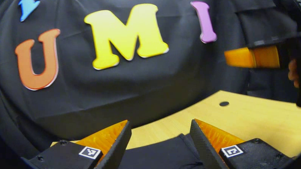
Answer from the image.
nearer item, the spot at (177, 35) vs the spot at (214, 154): The spot at (214, 154).
the bench near (255, 121) depth value: 34.4 cm.
lens-to-spot at (118, 110) distance: 47.2 cm.
